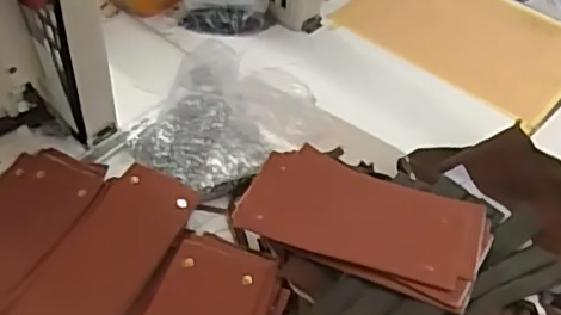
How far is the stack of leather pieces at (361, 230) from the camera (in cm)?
77.9
